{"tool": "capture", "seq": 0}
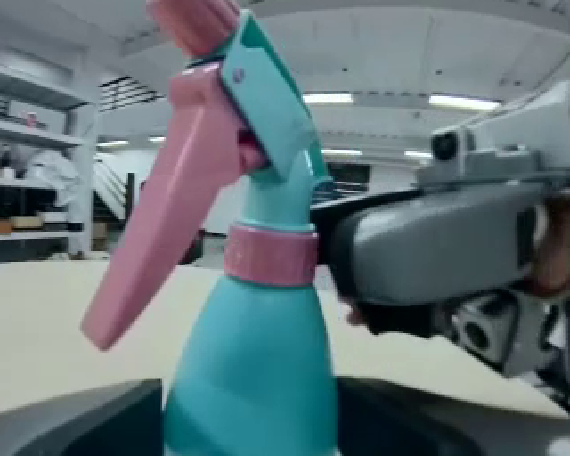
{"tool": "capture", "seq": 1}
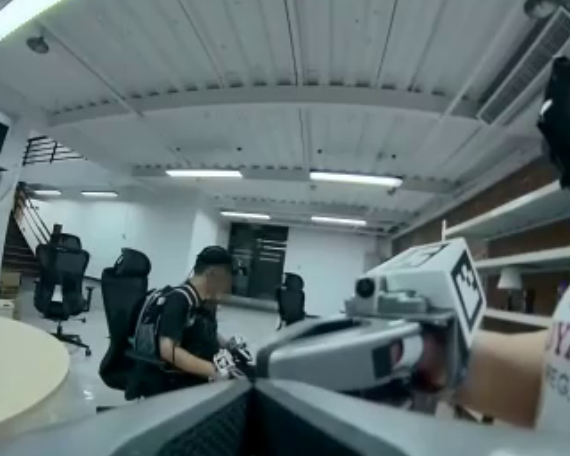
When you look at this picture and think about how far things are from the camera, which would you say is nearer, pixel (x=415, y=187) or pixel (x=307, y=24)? pixel (x=307, y=24)
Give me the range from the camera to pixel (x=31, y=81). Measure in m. 2.02
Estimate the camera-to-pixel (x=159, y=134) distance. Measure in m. 3.42
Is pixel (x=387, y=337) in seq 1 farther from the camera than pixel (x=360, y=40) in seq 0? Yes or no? No
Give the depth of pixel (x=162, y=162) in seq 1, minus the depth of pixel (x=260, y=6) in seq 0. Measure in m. 2.39
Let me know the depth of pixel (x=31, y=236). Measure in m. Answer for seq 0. 1.57
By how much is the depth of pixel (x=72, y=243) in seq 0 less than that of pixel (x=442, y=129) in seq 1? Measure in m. 0.56
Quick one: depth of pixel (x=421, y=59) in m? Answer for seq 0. 2.69
